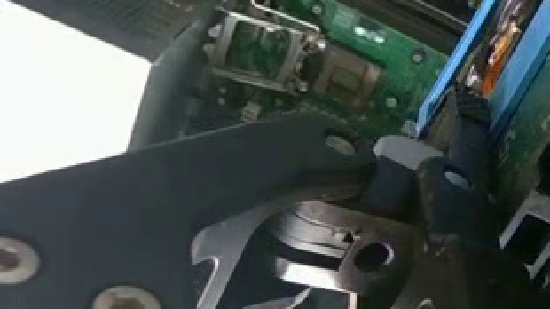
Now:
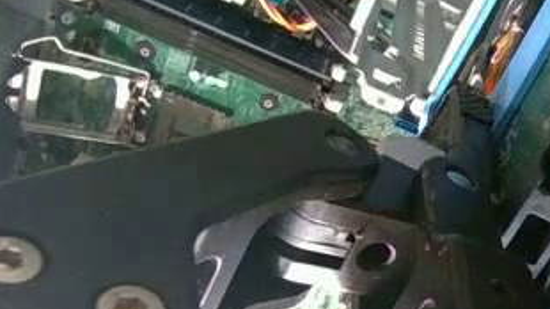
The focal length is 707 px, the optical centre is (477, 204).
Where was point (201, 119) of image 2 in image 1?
[358, 71]
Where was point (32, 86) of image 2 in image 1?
[227, 35]
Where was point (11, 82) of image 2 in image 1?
[211, 31]
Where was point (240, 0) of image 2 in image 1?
out of view
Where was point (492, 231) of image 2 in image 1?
on the gripper
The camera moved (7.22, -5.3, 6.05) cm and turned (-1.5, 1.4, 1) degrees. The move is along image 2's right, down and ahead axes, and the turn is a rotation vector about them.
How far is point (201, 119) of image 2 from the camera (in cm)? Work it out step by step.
In image 1: (358, 71)
Lens distortion: small
Without the rotation = (358, 71) rotated by (1.5, -1.4, -1) degrees = (337, 53)
Parallax in x = 337 - 201 = 136 px
Pixels from centre = 337 - 477 = -140 px
Depth = (focal length × move right - pixels from centre × move ahead) / parallax = (707 × 7.22 - (-140) × 6.05) / 136 = (5104.54 - (-847)) / 136 = 5951.54 / 136 = 43.8 cm
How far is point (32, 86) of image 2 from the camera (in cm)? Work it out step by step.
In image 1: (227, 35)
Lens distortion: too large to triangulate
Depth by eye ≈ 39.1 cm
